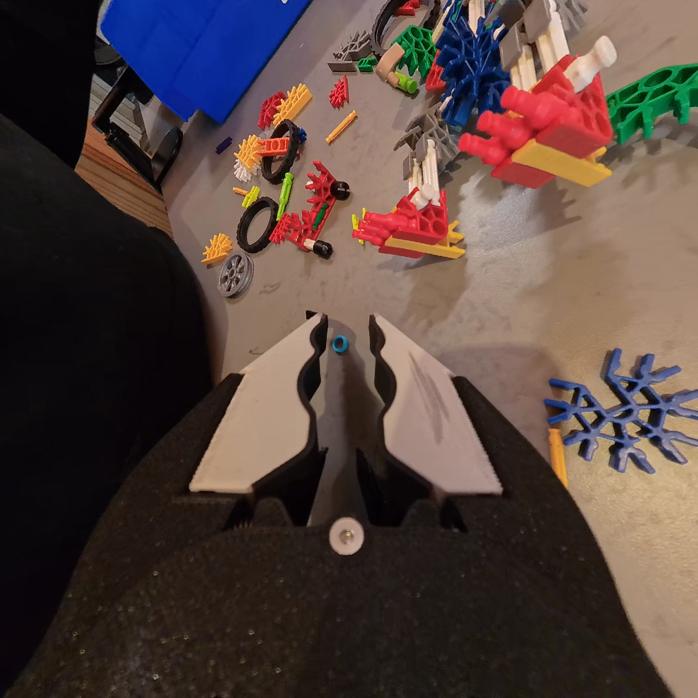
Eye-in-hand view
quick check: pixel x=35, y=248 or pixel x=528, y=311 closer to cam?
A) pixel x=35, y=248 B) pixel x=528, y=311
B) pixel x=528, y=311
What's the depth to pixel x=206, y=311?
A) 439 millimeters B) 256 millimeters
B) 256 millimeters
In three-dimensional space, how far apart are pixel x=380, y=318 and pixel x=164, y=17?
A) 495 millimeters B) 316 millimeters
B) 316 millimeters
